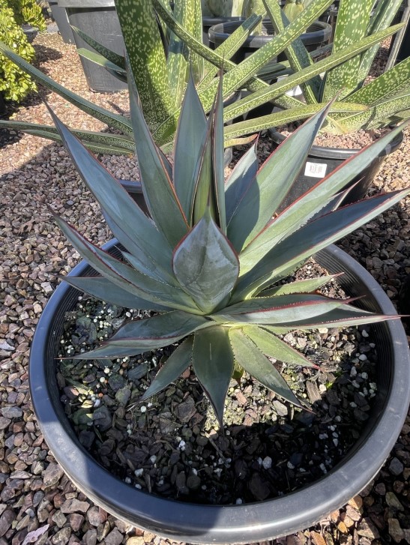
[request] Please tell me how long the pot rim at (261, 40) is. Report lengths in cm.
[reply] 40 cm.
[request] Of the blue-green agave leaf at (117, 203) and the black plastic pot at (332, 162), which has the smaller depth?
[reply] The blue-green agave leaf.
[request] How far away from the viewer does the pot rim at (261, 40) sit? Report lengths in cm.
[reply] 149 cm.
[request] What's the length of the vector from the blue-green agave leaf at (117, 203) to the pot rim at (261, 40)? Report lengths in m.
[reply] 1.09 m.
